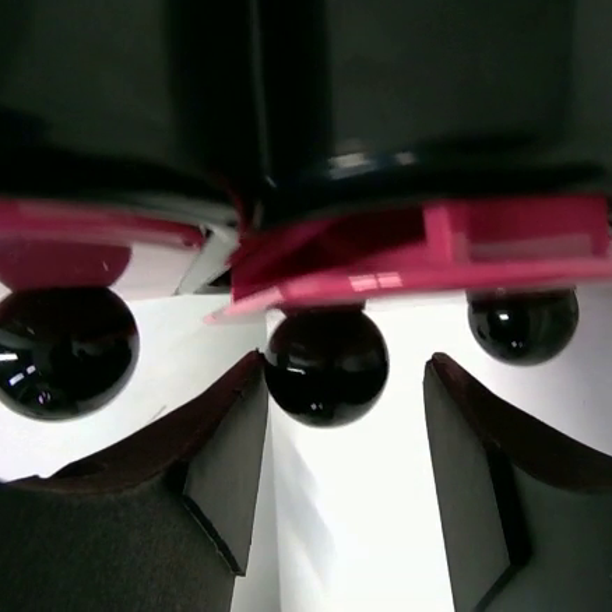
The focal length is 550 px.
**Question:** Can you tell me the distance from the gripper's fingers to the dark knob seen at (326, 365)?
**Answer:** 21 millimetres

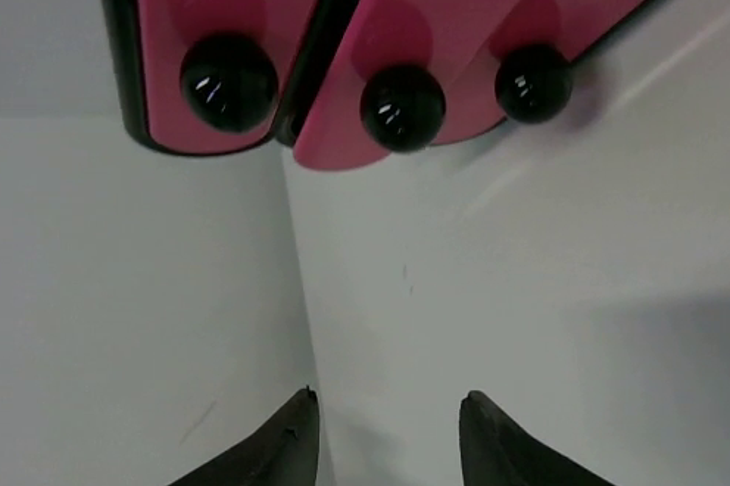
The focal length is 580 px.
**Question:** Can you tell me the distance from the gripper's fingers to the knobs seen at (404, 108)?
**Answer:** 104 millimetres

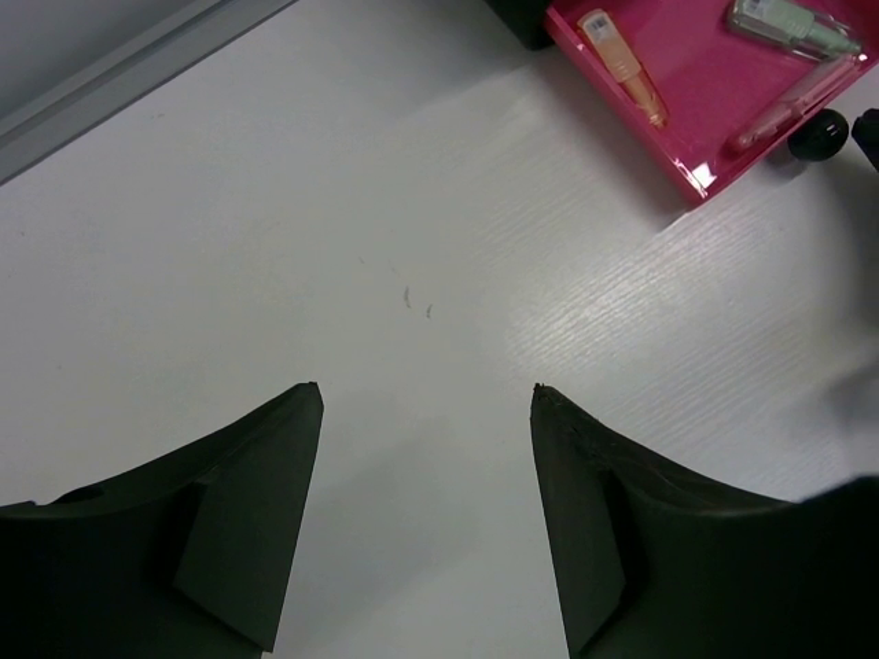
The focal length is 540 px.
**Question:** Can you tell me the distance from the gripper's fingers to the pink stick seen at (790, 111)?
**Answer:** 312 millimetres

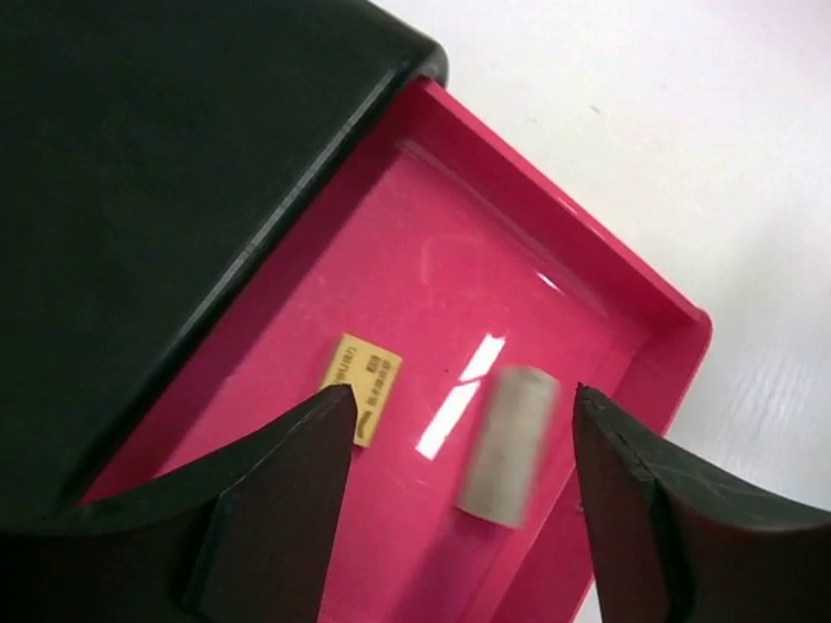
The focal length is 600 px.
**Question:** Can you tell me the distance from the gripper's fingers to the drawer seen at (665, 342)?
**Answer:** 117 millimetres

